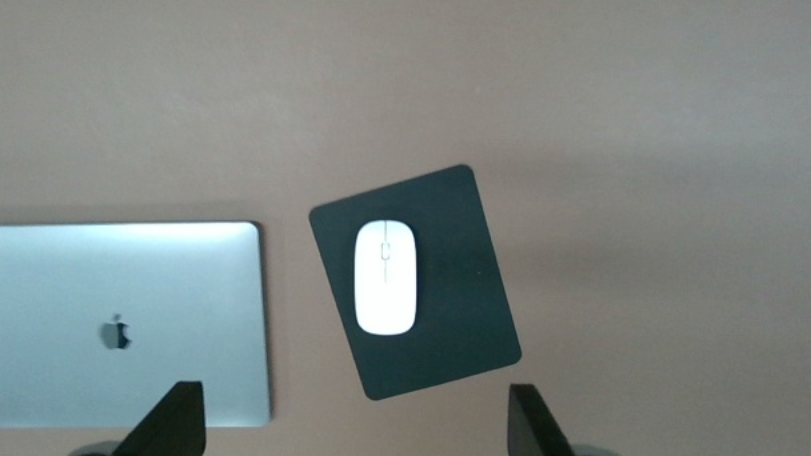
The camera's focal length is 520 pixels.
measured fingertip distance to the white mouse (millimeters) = 323
